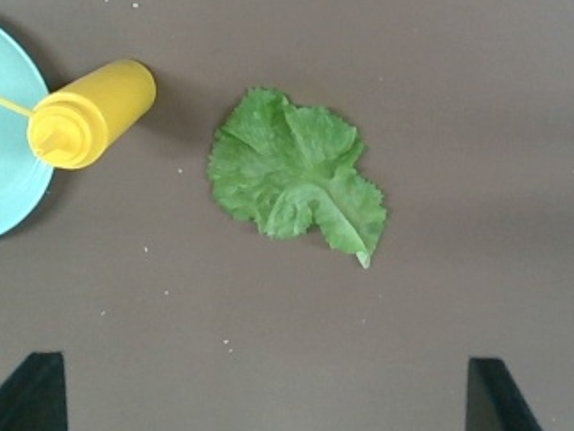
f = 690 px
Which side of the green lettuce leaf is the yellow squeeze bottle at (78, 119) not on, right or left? right
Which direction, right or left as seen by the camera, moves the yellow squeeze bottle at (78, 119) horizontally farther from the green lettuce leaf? left
